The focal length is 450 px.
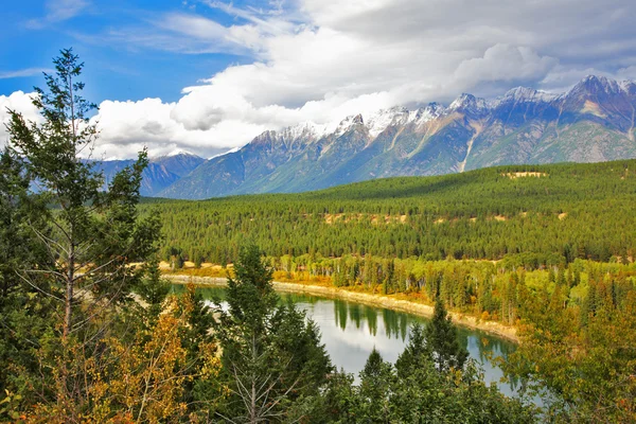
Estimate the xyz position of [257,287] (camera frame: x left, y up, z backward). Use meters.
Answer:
(3.05, -3.80, -22.80)

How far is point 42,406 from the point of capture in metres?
7.58

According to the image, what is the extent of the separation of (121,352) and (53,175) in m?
6.34

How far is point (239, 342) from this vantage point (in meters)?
19.2

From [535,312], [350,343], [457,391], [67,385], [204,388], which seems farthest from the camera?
[350,343]

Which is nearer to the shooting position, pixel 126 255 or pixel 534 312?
pixel 126 255

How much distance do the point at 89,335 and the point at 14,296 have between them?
4592 millimetres

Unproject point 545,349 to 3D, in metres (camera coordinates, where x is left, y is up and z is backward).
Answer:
(-9.47, -5.72, -18.95)

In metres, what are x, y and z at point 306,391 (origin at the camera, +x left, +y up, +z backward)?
(0.52, -8.37, -21.20)

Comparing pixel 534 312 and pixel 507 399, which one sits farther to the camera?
pixel 534 312

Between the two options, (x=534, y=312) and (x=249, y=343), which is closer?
(x=249, y=343)

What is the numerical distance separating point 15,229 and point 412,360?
2598 centimetres

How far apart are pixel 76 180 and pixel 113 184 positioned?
101cm

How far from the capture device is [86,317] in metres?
13.4

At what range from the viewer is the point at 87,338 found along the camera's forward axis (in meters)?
12.8

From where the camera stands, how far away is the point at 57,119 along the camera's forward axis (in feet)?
43.7

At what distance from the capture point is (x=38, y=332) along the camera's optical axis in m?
12.1

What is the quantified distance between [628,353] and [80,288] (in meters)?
21.5

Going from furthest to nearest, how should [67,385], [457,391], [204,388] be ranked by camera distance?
[204,388]
[457,391]
[67,385]

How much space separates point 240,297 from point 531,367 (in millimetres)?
13176

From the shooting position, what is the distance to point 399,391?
41.2 ft

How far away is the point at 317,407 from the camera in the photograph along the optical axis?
60.5 feet

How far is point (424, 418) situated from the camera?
11938mm
